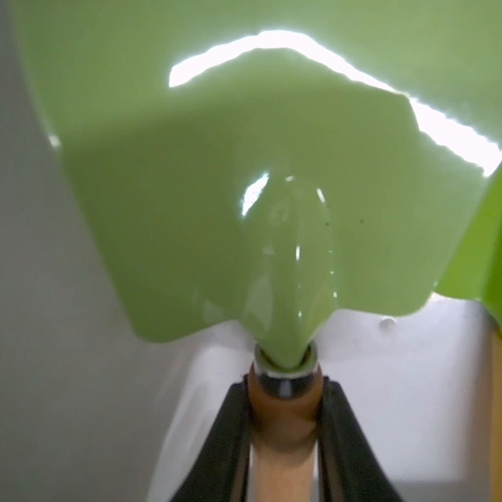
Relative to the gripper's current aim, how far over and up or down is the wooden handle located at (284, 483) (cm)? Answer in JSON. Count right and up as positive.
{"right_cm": 0.2, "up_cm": -1.0}
